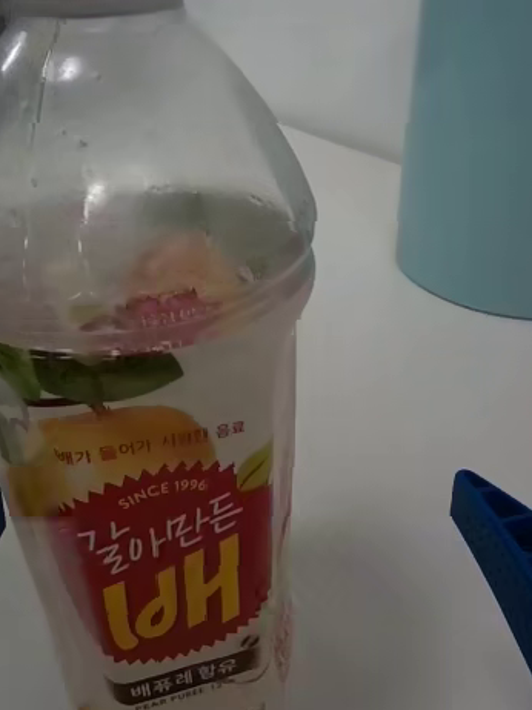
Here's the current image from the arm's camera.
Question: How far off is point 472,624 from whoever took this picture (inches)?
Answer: 8.0

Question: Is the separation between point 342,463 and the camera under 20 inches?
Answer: yes

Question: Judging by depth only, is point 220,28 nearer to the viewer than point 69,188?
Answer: no

